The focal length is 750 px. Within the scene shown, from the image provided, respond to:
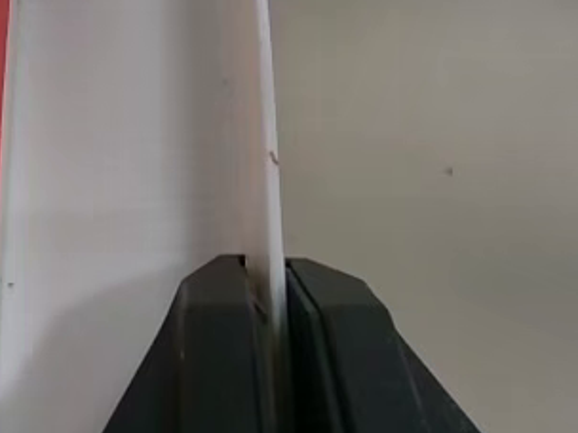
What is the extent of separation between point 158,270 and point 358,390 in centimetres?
4.9

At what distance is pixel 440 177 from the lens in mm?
127

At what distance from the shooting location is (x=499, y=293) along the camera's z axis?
0.119 metres

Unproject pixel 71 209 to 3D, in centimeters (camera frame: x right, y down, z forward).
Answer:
(-3.3, -0.1, 11.1)

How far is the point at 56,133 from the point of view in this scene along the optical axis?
116 mm

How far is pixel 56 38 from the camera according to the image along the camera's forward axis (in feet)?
0.402

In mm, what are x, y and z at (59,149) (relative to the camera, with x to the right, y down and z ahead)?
(-36, -11, 115)

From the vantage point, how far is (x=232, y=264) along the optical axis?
3.91 inches

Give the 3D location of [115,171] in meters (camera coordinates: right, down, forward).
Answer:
(-0.027, -0.007, 0.115)

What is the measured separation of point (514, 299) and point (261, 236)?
41 mm

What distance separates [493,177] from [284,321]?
0.185 feet

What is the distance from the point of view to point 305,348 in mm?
78

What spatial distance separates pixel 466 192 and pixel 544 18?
0.146 feet

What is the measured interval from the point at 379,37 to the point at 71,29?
0.175 feet

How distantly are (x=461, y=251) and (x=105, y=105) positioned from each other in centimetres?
6.1

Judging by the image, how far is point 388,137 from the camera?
0.126 meters

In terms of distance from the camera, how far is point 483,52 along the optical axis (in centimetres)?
14.1

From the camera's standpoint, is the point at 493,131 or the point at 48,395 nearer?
the point at 48,395

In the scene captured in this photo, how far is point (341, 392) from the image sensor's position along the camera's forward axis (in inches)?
2.72
